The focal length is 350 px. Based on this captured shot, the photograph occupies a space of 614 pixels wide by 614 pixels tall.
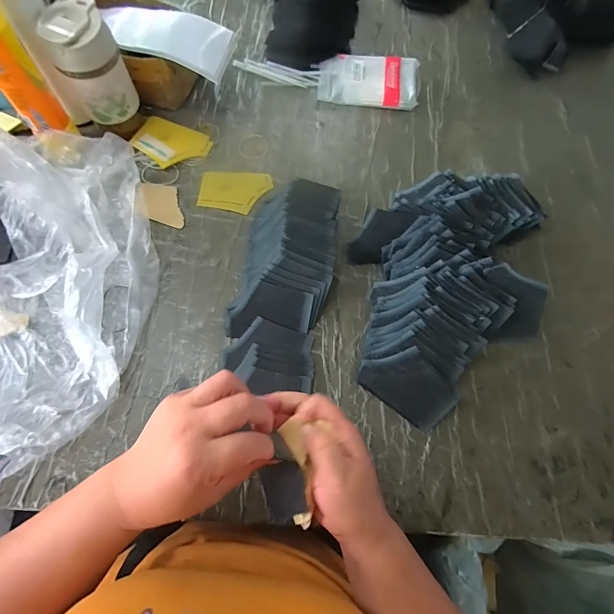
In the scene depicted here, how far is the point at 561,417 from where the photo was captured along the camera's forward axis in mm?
435

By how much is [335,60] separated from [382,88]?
3.95 inches

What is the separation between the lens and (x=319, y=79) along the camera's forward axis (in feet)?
1.979

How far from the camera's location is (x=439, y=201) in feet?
1.551

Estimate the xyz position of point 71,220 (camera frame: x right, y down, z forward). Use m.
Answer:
(-0.288, -0.105, 0.425)

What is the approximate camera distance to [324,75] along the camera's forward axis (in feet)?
1.975

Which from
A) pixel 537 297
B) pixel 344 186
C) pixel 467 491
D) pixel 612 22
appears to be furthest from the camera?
pixel 612 22

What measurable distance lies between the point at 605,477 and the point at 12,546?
578 mm

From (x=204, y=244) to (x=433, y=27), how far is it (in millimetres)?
623

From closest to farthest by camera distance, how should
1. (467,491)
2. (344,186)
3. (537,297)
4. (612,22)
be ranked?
(467,491) < (537,297) < (344,186) < (612,22)

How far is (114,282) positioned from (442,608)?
1.591 feet

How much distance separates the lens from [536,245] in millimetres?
524

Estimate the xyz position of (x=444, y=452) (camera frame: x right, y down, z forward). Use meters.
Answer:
(0.157, 0.167, 0.415)

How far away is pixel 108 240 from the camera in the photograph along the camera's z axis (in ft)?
1.399

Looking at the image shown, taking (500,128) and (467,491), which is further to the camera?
(500,128)

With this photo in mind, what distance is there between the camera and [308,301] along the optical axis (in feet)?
1.466

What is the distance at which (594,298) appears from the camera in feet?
1.613

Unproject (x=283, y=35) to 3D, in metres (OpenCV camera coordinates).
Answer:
(-0.043, -0.489, 0.624)

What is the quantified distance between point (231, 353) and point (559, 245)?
1.608 feet

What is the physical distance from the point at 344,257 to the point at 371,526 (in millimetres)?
328

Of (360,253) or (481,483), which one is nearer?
(481,483)

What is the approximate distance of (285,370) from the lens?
42.3 cm
